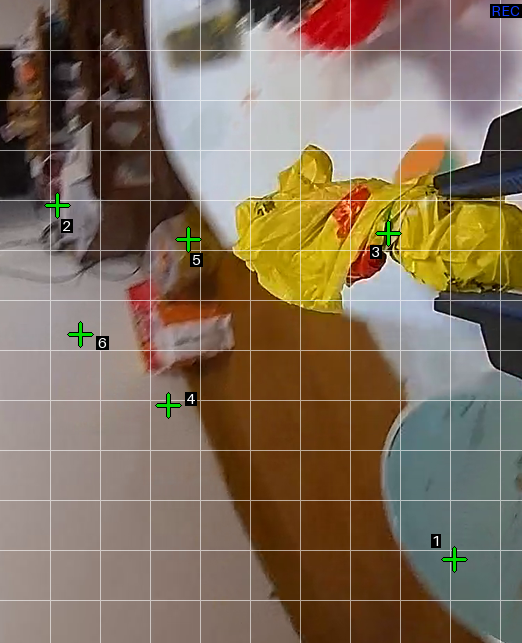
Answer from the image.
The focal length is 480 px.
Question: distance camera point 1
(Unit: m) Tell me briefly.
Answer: About 0.30 meters from the camera.

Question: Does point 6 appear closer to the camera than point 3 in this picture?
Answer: No.

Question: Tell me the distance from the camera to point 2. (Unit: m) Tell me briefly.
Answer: Approximately 1.90 meters.

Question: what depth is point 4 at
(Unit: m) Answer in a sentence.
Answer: Its depth is about 2.00 meters.

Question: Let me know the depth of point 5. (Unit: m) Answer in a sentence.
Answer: That's 1.63 meters.

